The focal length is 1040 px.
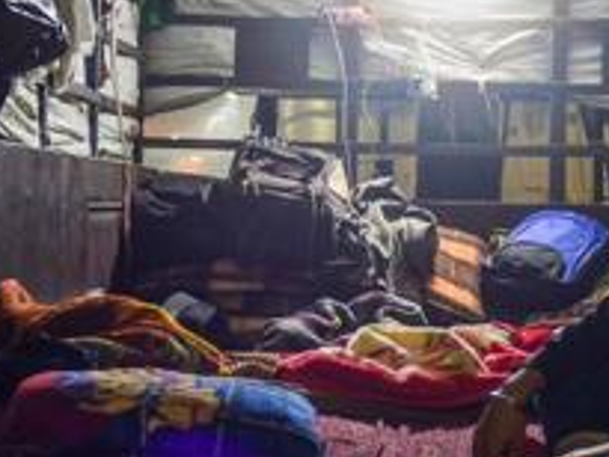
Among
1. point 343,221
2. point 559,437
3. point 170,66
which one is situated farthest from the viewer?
point 170,66

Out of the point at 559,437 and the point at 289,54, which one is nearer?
the point at 559,437

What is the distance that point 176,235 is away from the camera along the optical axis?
597 cm

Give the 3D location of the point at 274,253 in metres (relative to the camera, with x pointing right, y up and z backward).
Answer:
(-0.16, -0.13, -5.66)

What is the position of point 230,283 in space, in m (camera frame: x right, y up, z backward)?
(-0.40, -0.28, -5.65)

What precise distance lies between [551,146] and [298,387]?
4027 millimetres

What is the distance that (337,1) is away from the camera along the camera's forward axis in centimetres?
745

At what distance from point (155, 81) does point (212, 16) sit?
2.05 feet

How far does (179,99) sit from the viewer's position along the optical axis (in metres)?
7.39

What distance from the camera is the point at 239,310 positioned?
5.58 meters

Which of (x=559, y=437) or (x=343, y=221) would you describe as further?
(x=343, y=221)

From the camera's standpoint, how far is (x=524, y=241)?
21.1 ft

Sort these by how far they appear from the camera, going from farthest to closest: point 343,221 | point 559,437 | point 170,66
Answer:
1. point 170,66
2. point 343,221
3. point 559,437

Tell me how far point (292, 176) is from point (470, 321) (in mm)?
1319

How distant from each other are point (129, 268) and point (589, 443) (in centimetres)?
384

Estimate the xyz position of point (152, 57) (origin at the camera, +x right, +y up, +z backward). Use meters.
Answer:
(-1.09, 1.23, -7.42)

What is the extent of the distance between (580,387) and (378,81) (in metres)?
4.89

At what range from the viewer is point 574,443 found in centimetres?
267

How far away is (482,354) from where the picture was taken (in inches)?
172

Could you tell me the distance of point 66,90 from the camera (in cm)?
531

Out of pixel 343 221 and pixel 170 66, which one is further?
pixel 170 66

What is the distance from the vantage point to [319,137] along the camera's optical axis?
7725 millimetres

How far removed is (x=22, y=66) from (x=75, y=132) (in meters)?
2.27
